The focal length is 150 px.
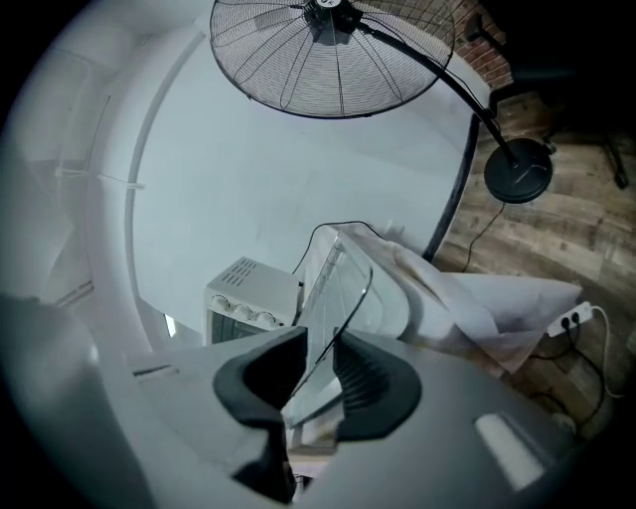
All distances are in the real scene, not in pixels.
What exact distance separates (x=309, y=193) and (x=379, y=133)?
49.7 cm

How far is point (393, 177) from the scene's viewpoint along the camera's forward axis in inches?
27.81

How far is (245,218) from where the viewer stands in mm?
746

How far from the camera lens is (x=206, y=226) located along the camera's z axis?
743 millimetres

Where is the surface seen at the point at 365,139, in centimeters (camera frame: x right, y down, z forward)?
(23.6, -59.4, 64.1)

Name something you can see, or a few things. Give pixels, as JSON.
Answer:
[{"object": "power strip", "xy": [574, 316]}]

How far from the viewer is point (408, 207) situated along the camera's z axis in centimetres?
75.9

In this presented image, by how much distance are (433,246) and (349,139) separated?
2.682ft

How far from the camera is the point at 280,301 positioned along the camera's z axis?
0.41m

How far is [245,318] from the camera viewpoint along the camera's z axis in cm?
34.9

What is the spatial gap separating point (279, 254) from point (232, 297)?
487 mm

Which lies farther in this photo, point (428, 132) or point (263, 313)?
point (428, 132)

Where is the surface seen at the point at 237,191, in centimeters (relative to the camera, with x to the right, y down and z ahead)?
(-43.4, -33.7, 69.8)

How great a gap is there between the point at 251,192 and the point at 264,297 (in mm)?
577

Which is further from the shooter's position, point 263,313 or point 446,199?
point 446,199

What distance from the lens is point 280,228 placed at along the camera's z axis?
77.2 cm

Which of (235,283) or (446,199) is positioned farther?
(446,199)

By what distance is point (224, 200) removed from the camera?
70.8 centimetres
